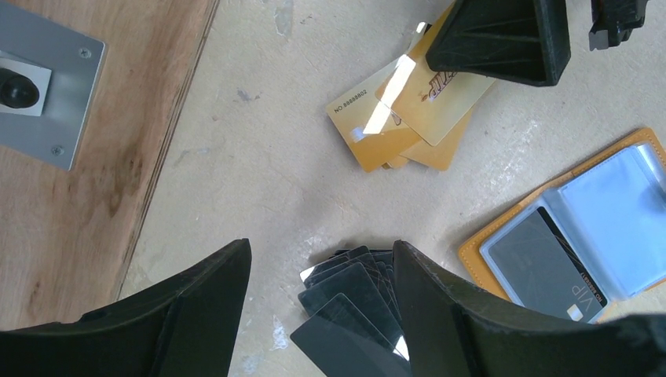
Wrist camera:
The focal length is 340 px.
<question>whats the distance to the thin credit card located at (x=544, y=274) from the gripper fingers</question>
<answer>17.6 cm</answer>
